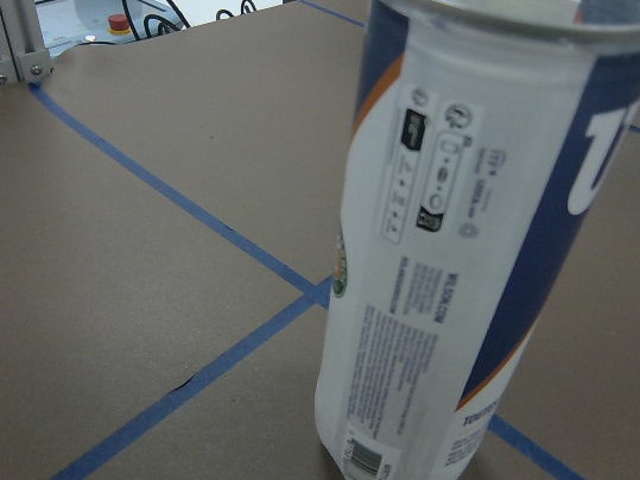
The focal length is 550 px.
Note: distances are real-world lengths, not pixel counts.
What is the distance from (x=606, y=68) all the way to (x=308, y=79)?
0.478m

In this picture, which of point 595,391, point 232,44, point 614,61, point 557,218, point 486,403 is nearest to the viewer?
point 614,61

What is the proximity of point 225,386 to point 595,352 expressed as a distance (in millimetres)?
212

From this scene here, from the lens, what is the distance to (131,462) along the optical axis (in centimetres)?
25.2

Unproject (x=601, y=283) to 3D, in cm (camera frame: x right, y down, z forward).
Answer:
(18.7, 2.9, 36.7)

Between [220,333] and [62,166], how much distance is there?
208mm

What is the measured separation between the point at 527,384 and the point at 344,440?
0.410 feet

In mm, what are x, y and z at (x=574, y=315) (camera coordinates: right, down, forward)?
(158, 47, 342)

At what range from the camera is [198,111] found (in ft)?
1.644

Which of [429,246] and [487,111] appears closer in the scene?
[487,111]

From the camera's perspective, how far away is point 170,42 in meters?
0.615

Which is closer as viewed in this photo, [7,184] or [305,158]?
[7,184]

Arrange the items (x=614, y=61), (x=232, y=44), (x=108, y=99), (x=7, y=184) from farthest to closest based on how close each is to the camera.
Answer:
1. (x=232, y=44)
2. (x=108, y=99)
3. (x=7, y=184)
4. (x=614, y=61)

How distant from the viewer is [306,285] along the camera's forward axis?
0.344 meters

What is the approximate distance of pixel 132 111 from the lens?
1.613ft

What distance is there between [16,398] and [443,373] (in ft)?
0.694

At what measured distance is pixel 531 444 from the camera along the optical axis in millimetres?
273

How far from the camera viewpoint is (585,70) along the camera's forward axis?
11.6 centimetres

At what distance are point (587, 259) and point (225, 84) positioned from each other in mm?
364

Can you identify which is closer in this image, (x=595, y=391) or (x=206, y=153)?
(x=595, y=391)

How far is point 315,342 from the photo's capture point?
0.311 metres

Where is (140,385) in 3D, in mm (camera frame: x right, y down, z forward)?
(-91, 74, 282)

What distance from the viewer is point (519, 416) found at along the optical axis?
0.285m
